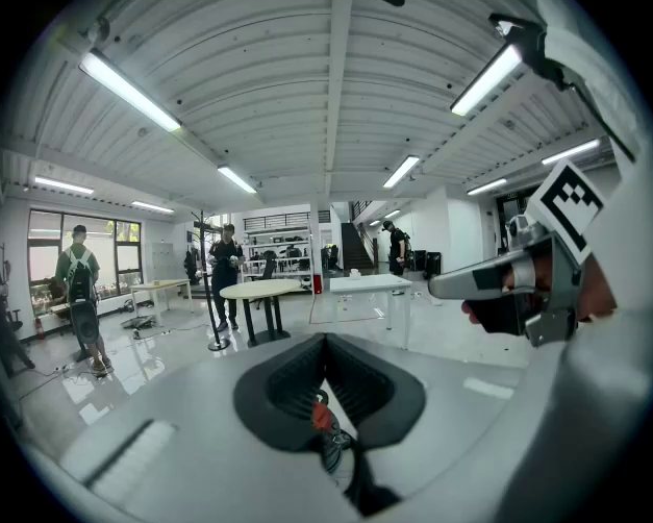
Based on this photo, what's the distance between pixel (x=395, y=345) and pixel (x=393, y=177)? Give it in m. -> 2.76 meters
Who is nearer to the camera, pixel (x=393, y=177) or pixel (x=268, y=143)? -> Pixel (x=268, y=143)
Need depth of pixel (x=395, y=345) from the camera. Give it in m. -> 1.54 meters
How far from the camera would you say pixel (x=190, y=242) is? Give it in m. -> 4.67 meters
